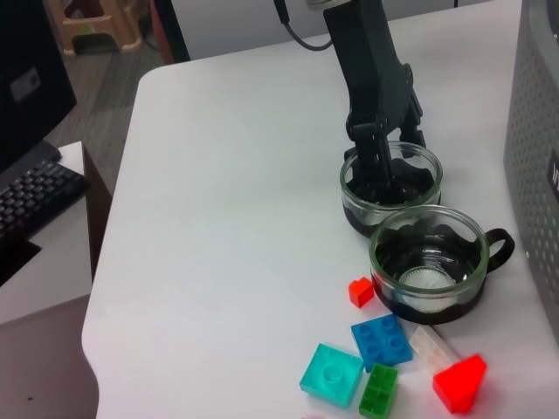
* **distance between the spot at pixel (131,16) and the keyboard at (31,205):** 1894 mm
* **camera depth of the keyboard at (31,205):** 799 mm
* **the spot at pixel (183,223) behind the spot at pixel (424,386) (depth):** 143 mm
